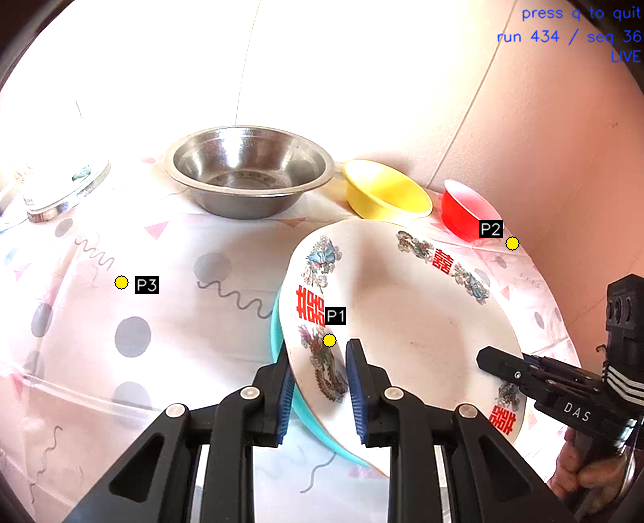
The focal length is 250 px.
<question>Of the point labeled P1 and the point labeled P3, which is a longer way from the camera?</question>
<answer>the point labeled P3</answer>
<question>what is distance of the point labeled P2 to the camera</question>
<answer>roughly 15.4 inches</answer>
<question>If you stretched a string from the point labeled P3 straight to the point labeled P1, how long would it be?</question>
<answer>roughly 6.6 inches</answer>
